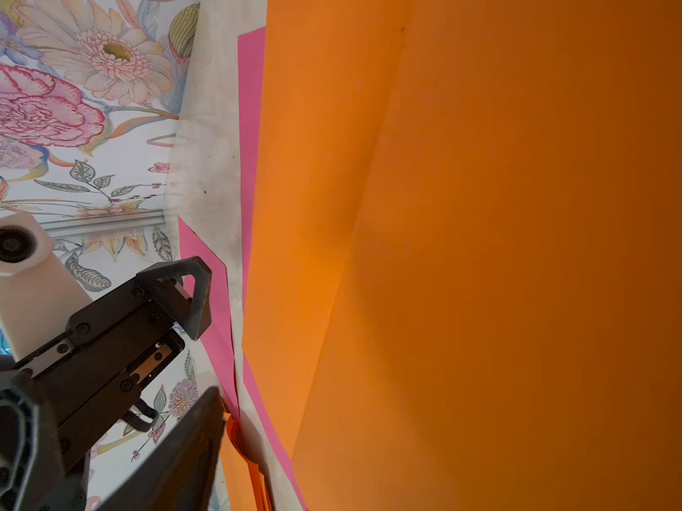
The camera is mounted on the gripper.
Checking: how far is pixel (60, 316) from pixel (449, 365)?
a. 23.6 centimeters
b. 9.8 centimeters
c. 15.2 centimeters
a.
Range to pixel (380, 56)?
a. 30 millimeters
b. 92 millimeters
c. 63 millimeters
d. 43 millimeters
b.
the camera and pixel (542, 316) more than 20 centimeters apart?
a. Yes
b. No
b.
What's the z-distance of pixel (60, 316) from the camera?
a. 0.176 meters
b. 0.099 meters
a.
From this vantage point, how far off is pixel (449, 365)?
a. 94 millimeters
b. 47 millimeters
a.
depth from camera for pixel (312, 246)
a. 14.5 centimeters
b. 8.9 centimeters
a.
